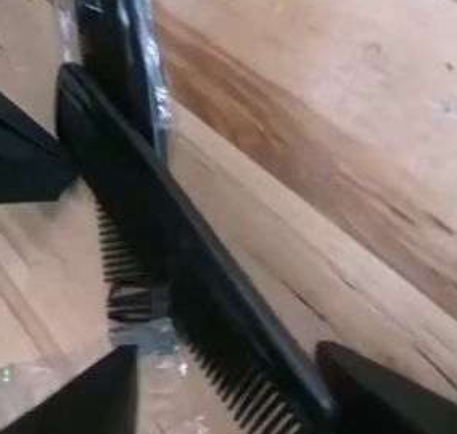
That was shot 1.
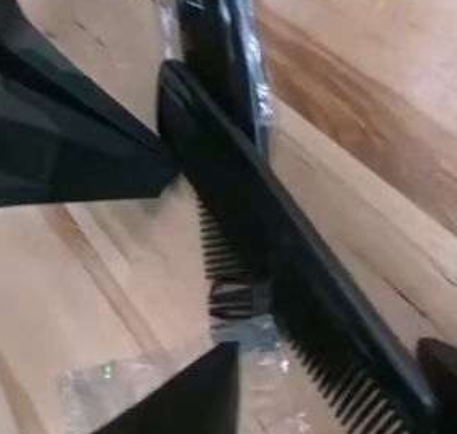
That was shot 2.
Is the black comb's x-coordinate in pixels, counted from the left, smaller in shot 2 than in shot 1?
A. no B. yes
A. no
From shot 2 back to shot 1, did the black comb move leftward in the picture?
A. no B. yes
B. yes
